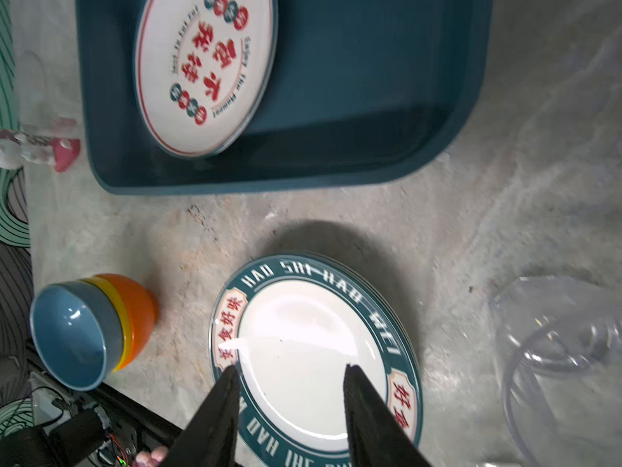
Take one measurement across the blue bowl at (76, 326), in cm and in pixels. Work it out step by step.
Physical span: about 11.4 cm
Edges: (53, 284), (101, 381)
Span in pixels = sqrt((101 - 53)^2 + (381 - 284)^2) = 108 px
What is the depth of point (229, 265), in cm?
30.1
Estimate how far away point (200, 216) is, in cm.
31.2
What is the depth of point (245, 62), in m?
0.243
